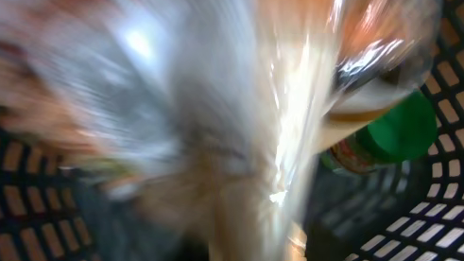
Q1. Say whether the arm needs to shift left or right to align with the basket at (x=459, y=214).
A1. right

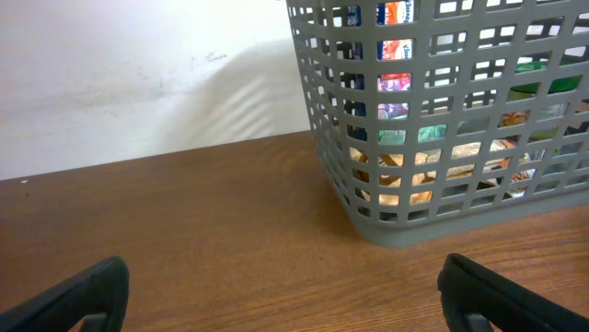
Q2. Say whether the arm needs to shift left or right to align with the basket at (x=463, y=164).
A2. right

